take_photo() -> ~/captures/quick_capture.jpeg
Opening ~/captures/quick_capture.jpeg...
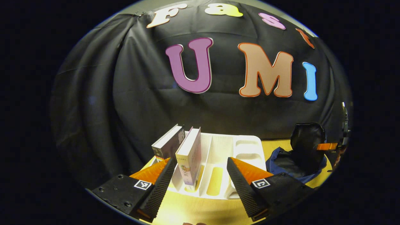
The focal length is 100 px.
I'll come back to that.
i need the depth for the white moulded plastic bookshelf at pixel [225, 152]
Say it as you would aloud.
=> Three hundred seventy-nine millimetres
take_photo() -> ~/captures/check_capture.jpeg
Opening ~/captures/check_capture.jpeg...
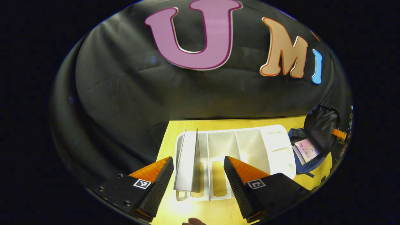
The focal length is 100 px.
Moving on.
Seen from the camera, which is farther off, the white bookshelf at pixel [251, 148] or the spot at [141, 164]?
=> The spot at [141, 164]
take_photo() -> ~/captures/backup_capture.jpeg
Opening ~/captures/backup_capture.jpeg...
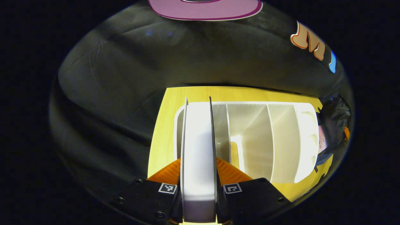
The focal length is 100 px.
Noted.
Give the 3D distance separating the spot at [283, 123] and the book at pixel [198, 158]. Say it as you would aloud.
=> Two hundred forty-two millimetres
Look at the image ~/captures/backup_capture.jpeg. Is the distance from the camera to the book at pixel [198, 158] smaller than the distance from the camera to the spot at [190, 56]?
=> Yes
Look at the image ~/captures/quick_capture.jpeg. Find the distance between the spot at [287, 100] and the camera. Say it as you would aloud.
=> Four hundred twenty-one millimetres
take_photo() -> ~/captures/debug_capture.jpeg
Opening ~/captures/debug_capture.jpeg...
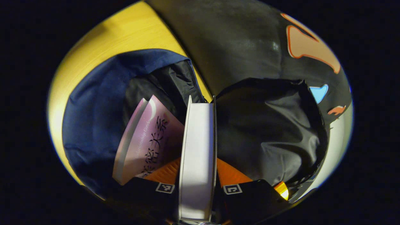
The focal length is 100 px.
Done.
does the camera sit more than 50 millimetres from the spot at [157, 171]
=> Yes
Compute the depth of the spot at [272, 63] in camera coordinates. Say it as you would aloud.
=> Two hundred five millimetres
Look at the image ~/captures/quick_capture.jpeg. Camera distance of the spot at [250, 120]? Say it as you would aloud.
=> Five hundred five millimetres
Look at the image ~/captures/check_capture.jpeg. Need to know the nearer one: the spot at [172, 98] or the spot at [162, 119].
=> The spot at [172, 98]
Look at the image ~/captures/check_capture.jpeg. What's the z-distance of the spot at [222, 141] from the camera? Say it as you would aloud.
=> Two hundred ninety-five millimetres
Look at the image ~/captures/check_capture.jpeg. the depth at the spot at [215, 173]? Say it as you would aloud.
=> Three hundred twelve millimetres
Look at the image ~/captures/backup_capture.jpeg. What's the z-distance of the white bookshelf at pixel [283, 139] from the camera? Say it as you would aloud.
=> One hundred ninety-seven millimetres
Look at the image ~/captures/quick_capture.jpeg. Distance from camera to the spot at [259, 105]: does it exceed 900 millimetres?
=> No
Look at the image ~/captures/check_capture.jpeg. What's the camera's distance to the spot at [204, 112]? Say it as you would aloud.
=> Four hundred sixty-eight millimetres
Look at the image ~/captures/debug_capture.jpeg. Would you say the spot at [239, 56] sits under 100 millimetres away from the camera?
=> No
